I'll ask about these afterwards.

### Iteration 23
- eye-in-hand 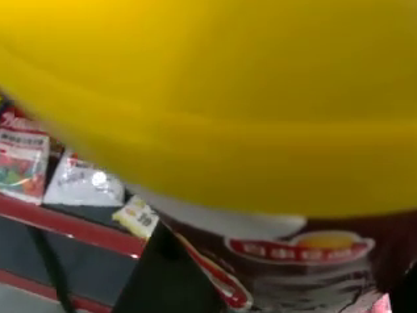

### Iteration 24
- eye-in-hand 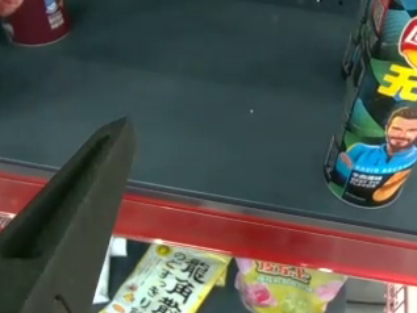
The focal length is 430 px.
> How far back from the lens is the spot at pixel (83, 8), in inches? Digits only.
20.0
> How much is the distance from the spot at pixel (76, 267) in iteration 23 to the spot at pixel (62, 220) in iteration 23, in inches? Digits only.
15.5
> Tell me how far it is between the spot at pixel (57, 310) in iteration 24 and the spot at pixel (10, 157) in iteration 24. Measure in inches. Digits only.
12.4
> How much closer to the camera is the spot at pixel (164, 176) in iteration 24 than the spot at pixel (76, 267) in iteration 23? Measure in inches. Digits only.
30.4
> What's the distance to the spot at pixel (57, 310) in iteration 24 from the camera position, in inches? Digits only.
3.3
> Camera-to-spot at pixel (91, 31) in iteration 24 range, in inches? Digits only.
18.9
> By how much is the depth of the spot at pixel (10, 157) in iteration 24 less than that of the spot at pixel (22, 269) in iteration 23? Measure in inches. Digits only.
29.9
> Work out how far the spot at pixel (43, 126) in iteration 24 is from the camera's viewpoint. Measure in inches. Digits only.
15.3
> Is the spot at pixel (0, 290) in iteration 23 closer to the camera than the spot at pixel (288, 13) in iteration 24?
no
